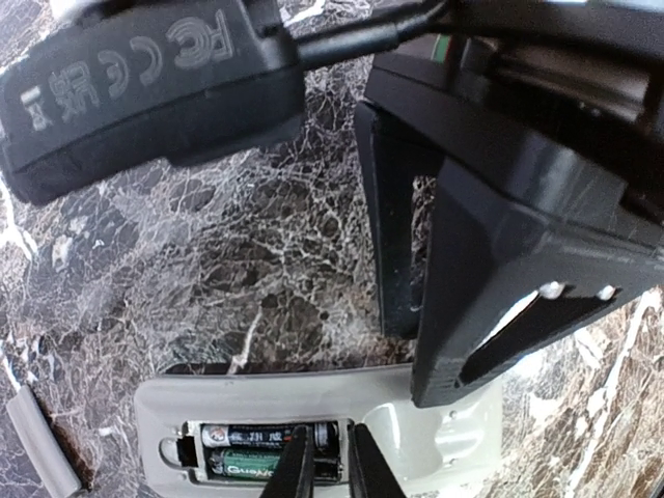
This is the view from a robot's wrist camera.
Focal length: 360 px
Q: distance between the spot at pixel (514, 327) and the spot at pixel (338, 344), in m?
0.064m
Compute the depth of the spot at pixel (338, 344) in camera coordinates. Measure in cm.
12.8cm
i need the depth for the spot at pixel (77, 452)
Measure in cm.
11.7cm
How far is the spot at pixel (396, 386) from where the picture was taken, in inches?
4.2in
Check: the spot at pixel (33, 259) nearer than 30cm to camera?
yes
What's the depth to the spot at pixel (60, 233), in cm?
13.4cm
